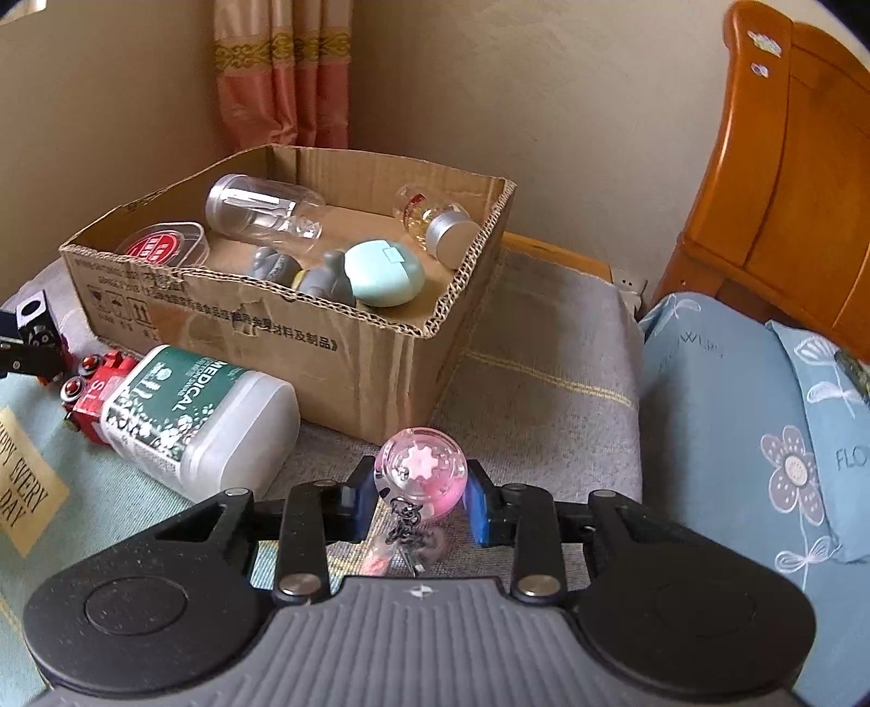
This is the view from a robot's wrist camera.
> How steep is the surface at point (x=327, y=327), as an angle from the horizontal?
roughly 88°
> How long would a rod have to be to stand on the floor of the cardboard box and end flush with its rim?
roughly 6.7 cm
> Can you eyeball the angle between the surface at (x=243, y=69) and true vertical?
roughly 10°
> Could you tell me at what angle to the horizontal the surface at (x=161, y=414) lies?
roughly 1°
